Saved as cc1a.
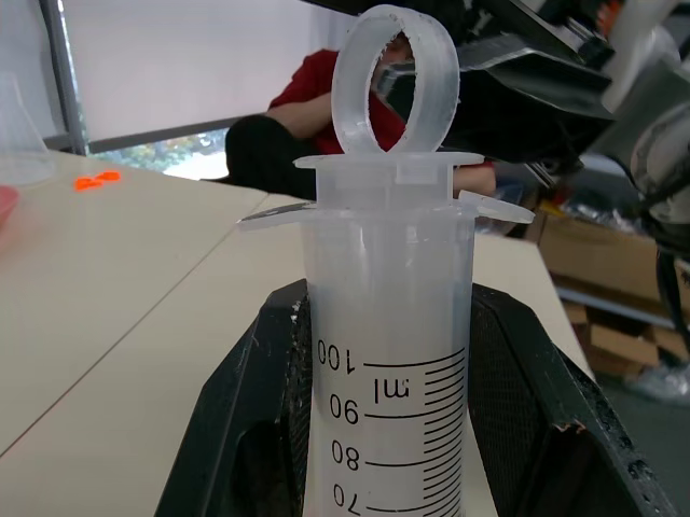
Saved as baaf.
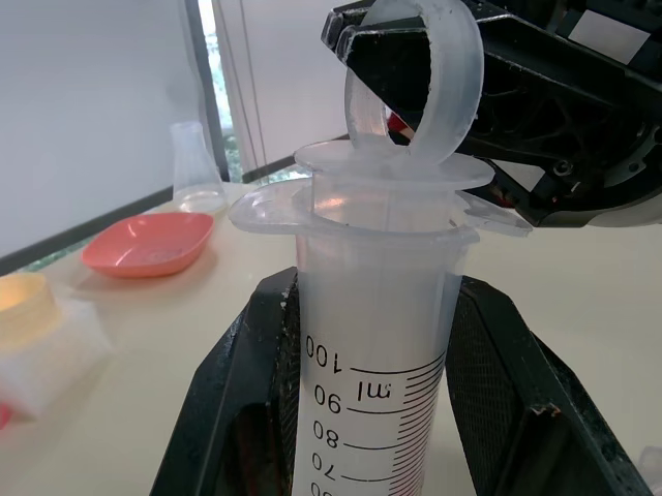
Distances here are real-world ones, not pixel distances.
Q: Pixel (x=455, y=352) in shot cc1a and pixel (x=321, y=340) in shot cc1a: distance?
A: 2.7 cm
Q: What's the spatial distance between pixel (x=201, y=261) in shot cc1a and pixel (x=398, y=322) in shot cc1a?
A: 39.4 cm
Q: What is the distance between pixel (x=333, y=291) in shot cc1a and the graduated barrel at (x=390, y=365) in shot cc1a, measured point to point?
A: 1.8 cm
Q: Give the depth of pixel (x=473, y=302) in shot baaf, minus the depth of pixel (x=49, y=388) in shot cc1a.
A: -20.0 cm
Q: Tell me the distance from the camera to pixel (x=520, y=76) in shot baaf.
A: 7.7 cm
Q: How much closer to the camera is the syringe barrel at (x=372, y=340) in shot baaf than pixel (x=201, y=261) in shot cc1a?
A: 36.0 cm
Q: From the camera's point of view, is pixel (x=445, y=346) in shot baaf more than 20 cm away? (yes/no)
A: no
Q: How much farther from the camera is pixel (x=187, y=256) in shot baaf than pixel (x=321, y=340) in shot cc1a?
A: 40.5 cm
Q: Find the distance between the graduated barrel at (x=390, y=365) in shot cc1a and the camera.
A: 7.9 cm
